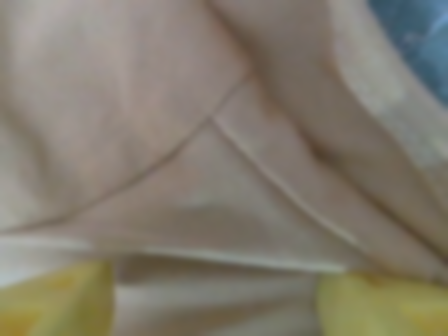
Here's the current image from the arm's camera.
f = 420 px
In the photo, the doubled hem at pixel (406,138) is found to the right of the gripper.
